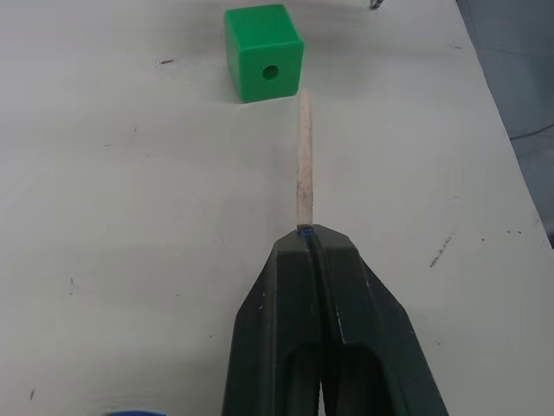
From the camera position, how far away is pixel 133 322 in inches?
4.38

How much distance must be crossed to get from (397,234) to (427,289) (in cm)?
2.3

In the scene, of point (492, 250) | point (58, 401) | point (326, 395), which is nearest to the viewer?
point (326, 395)

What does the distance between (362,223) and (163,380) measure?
3.50 inches

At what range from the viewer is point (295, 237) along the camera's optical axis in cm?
8.6

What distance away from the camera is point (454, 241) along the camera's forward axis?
0.14m

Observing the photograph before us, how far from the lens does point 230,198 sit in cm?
13.8

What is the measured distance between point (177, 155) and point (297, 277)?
0.10 m

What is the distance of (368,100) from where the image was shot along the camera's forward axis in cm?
17.4

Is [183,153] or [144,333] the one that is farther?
[183,153]

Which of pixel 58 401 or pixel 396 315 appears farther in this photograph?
pixel 58 401

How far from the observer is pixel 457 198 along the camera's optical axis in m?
0.15

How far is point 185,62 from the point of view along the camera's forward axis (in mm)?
181

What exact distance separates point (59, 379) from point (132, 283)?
0.03 meters

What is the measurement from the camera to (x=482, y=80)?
0.618 ft

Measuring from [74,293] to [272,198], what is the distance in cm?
7.9

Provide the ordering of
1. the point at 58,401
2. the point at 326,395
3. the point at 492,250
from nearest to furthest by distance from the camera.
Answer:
the point at 326,395 < the point at 58,401 < the point at 492,250

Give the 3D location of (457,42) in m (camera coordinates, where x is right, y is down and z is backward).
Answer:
(0.109, -0.100, -0.203)

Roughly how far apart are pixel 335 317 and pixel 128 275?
0.09 metres

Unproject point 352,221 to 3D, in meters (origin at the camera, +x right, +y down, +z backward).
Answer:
(0.030, 0.005, -0.135)

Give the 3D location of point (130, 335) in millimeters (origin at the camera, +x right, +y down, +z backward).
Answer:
(-48, 41, -109)

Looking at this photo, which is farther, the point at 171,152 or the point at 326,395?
the point at 171,152

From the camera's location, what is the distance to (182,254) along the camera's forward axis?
0.12 m
